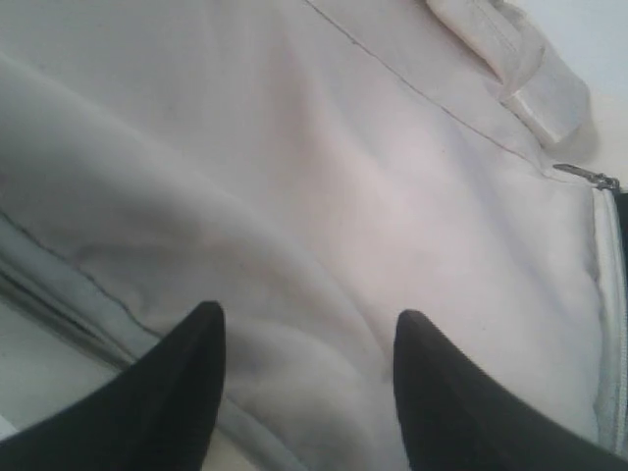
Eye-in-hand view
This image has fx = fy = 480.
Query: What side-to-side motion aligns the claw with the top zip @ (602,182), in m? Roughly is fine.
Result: 0.15m right.
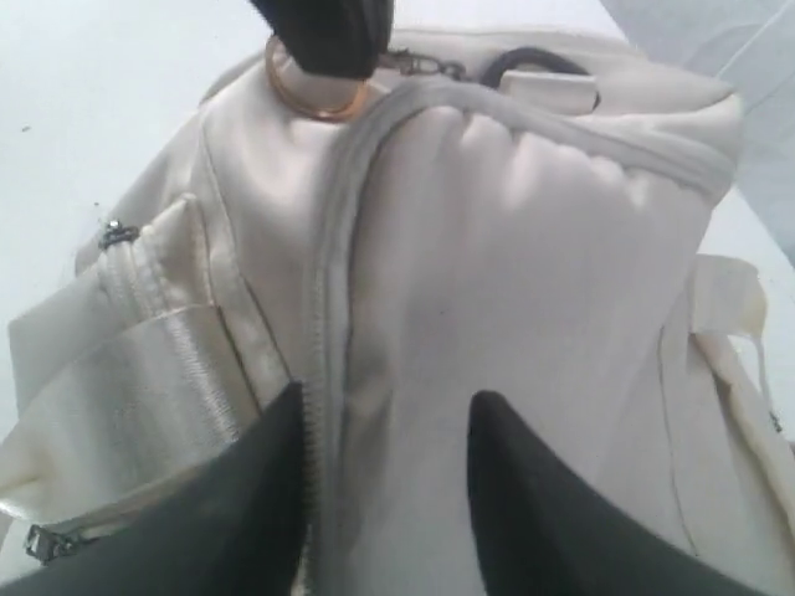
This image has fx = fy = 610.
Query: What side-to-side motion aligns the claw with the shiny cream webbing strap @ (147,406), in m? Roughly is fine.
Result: 0.06m left.
